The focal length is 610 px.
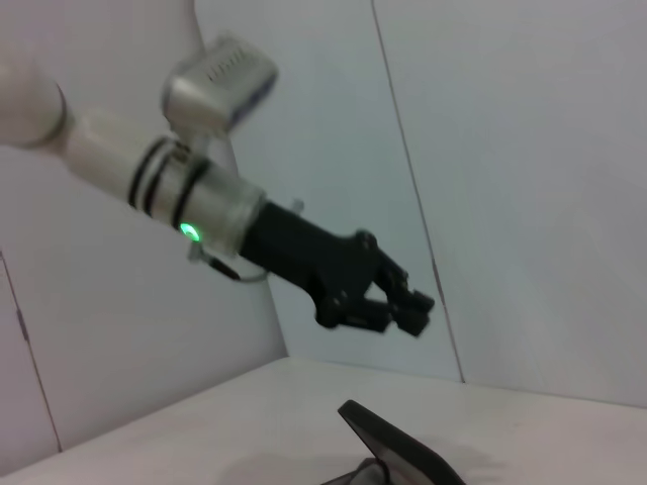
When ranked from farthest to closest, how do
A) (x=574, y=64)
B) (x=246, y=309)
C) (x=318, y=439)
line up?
(x=246, y=309), (x=318, y=439), (x=574, y=64)

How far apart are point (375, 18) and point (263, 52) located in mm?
258

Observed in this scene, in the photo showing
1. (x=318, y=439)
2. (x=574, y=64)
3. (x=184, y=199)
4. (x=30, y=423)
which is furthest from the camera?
(x=30, y=423)

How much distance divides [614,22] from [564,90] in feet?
0.22

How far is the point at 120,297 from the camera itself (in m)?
0.96

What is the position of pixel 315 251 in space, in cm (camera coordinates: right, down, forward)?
(-1.1, 0.4, 44.0)

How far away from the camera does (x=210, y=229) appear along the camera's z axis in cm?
43.1

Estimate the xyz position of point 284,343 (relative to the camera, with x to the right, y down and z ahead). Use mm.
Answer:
(-83, 177, 1105)

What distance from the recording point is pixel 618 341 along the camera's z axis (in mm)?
568

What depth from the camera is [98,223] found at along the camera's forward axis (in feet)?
3.13

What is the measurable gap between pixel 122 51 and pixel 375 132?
49.7 centimetres

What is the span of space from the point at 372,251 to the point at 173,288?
0.64 meters

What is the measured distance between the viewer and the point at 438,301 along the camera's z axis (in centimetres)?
74.3

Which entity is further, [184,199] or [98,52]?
[98,52]

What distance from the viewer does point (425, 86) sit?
67.3 cm

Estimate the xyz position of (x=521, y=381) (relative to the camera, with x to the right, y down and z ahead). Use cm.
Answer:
(20.8, 14.9, 67.3)

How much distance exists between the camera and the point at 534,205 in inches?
23.64

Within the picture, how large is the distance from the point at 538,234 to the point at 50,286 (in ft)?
2.26

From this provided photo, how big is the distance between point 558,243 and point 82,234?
68.9 cm

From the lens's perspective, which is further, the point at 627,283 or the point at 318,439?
the point at 318,439

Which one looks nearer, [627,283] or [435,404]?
[627,283]

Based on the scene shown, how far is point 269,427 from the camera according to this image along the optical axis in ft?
2.50

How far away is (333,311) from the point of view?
43.3cm
